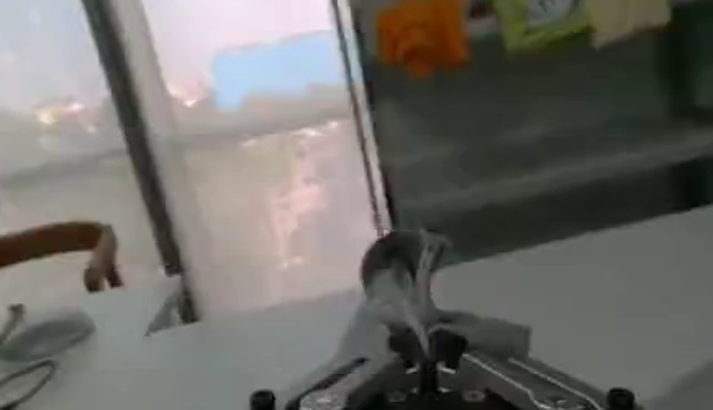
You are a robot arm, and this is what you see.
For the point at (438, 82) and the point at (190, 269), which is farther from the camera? The point at (190, 269).
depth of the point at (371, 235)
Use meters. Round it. 1.8 metres.
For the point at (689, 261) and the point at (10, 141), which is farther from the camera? The point at (10, 141).
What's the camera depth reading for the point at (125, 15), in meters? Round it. 1.7 metres.
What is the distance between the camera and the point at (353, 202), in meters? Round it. 1.8 metres.
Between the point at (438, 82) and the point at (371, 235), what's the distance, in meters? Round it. 0.6 metres.
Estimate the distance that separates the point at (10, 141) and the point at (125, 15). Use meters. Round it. 0.5 metres.
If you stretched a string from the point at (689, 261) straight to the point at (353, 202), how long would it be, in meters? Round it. 1.3 metres.
